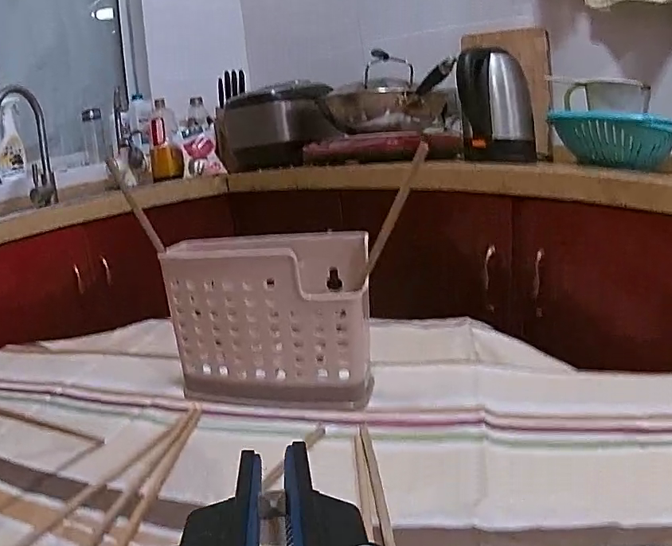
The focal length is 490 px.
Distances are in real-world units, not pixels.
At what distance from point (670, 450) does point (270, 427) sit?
34.5 centimetres

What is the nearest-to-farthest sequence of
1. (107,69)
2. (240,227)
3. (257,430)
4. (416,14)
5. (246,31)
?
(257,430), (240,227), (416,14), (107,69), (246,31)

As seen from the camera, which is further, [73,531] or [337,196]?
[337,196]

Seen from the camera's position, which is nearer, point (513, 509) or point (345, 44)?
point (513, 509)

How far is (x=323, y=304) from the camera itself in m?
0.397

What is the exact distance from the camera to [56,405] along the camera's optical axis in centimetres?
44.3

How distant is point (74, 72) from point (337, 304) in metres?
1.635

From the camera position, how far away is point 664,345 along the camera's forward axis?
1.875ft

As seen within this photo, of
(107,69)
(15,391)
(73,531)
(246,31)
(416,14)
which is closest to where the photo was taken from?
(73,531)

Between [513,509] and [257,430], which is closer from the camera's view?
[513,509]

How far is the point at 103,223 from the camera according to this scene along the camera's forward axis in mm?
933

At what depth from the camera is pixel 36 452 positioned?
356 mm

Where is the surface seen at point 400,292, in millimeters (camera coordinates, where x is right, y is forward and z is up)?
(116, 883, -34)

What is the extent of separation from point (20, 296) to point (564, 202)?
956 millimetres

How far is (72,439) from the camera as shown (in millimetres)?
378

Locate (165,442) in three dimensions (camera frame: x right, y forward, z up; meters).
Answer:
(-0.142, 0.374, -0.141)

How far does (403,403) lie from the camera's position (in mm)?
418

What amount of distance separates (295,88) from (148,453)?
108.3 cm

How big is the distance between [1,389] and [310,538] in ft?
1.905

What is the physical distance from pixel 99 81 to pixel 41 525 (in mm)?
1715

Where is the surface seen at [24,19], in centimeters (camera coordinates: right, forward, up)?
(-105.6, 132.0, 97.1)

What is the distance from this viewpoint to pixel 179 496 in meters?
0.307

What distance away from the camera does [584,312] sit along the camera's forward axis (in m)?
0.652
